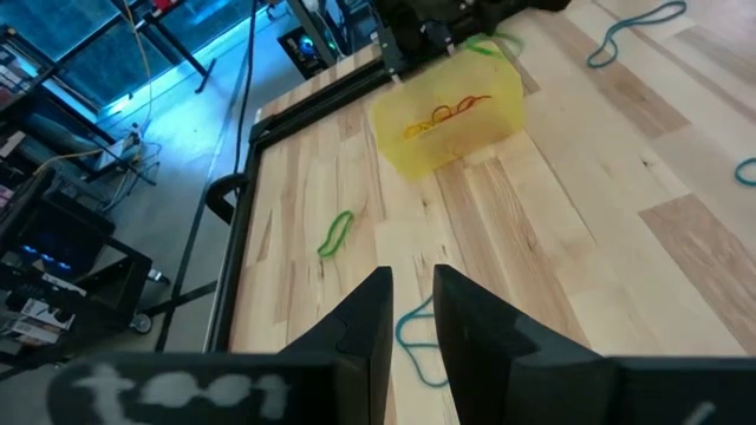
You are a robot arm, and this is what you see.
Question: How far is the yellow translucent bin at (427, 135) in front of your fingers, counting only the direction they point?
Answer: approximately 372 mm

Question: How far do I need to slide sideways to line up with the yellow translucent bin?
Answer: right: 44 mm

